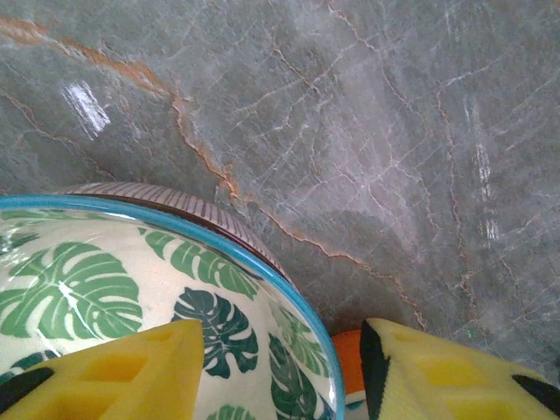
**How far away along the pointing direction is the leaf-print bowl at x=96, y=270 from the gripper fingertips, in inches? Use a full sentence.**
In the pointing direction, the distance still to close between the jaws and the leaf-print bowl at x=96, y=270 is 1.1in.

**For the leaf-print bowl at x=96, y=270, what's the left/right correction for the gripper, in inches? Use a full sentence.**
To be in line with the leaf-print bowl at x=96, y=270, the fingertips should slide 2.5in left.

